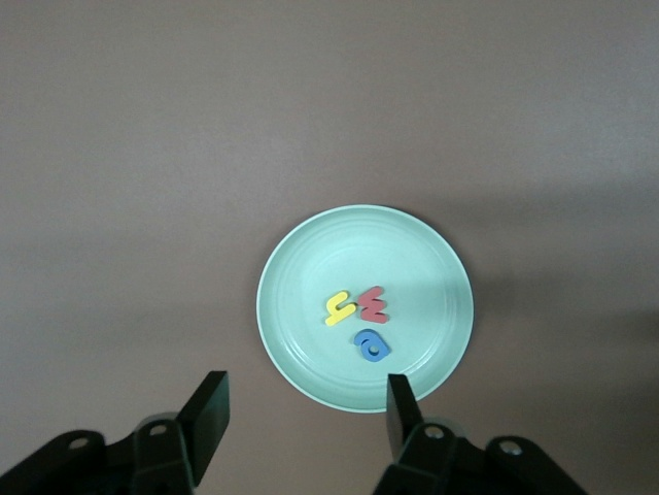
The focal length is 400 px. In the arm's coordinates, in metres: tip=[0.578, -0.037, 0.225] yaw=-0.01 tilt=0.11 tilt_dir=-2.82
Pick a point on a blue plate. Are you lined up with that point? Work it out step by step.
Blue plate: at (355, 248)
Where the gripper would land: (347, 286)
Error right in the image ≈ 0.009 m
Error up in the image ≈ 0.038 m
Image right, in the arm's axes = (cos(yaw), sin(yaw)) = (cos(-0.01), sin(-0.01)) = (1.000, -0.010)
Image up, in the arm's axes = (-sin(yaw), cos(yaw)) = (0.010, 1.000)
Move = error right × image right + error up × image up = 0.009 × (1.000, -0.010) + 0.038 × (0.010, 1.000) = (0.009, 0.038) m
New position = tip + move = (0.578, -0.037) + (0.009, 0.038) = (0.587, 0.001) m
Length of the move = √(0.009² + 0.038²) = 0.039 m
Lined up (within 0.02 m)? 0.039 ≥ 0.02, so no
